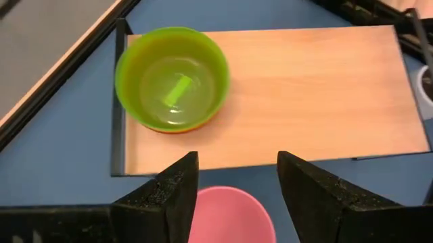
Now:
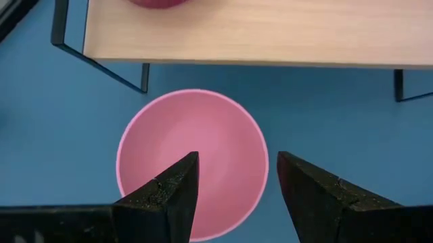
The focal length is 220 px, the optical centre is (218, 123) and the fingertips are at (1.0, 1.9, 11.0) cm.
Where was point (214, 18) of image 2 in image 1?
[223, 136]
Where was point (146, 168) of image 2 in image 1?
out of view
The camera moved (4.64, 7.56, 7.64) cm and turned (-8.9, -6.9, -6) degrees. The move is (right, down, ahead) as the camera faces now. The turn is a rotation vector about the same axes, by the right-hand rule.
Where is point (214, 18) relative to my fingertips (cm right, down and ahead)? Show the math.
In image 1: (223, 136)
Lens distortion: small
Without the rotation = (223, 136) rotated by (8.9, 6.9, 6) degrees = (250, 104)
Shift in y = 104 - 18 = 86 px
Pixels from centre = 104 - 123 = -19 px
Depth = (focal length * move down - pixels from centre * move ahead) / shift = (220 * 7.56 - (-19) * 7.64) / 86 = (1663.2 - (-145.16)) / 86 = 1808.36 / 86 = 21.0 cm
Right of the camera = (x - centre x) * depth / focal length = (214 - 218) * 21.0 / 220 = -0.4 cm
Down from the camera = (y - centre y) * depth / focal length = (18 - 123) * 21.0 / 220 = -10.0 cm
From the fingertips = (right, down, depth) - fingertips = (-0.4, -10.0, 21.0) - (1.0, 1.9, 11.0) = (-1.4, -11.9, 10.0) cm
Would the fingertips close on that exact spot? no
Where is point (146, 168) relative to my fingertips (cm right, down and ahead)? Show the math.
In image 1: out of view, so can't triangulate
Depth by eye ≈ 26.4 cm
Right of the camera = (x - centre x) * depth / focal length = (146 - 218) * 26.4 / 220 = -8.6 cm
Down from the camera = (y - centre y) * depth / focal length = (168 - 123) * 26.4 / 220 = 5.4 cm
From the fingertips = (right, down, depth) - fingertips = (-8.6, 5.4, 26.4) - (1.0, 1.9, 11.0) = (-9.6, 3.5, 15.4) cm
Would the fingertips close on that exact spot? no
